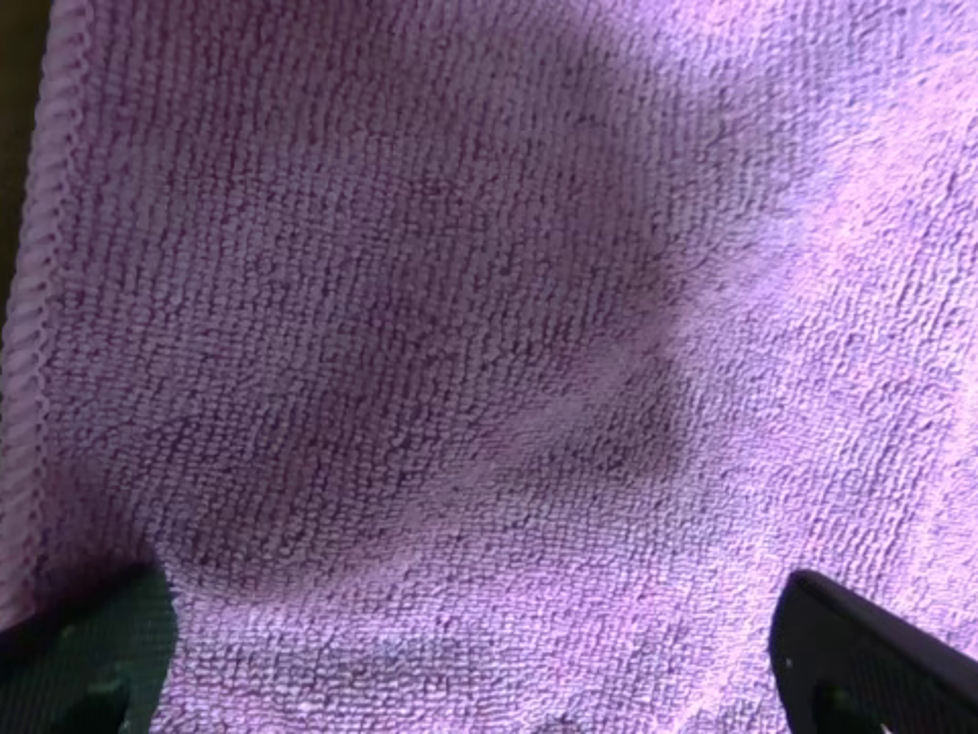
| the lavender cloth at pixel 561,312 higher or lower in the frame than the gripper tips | higher |
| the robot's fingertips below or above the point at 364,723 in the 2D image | above |
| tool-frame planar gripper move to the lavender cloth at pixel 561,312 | 1.7 centimeters to the right, then 3.2 centimeters up |
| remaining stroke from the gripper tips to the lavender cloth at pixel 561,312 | 3.3 centimeters |
